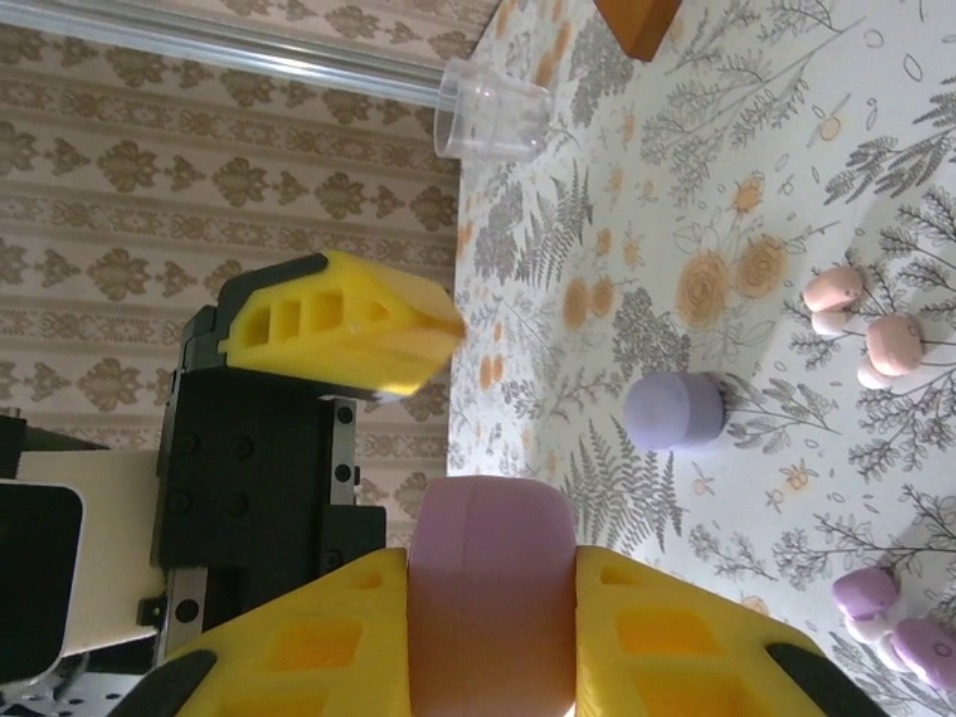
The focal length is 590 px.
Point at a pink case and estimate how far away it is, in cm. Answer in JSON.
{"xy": [834, 290], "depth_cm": 22.2}
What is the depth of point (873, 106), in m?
0.224
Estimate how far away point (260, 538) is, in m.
0.169
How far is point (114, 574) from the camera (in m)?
0.154
